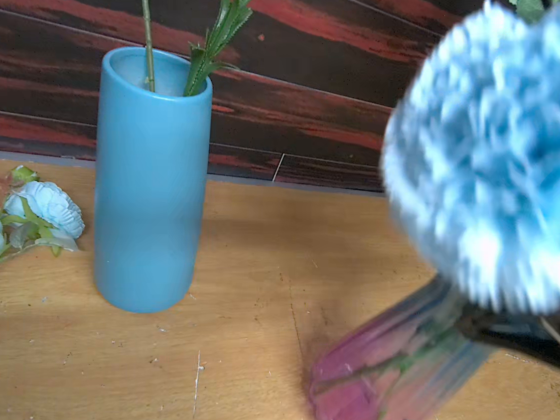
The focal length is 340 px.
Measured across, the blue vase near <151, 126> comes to 3.2 inches.
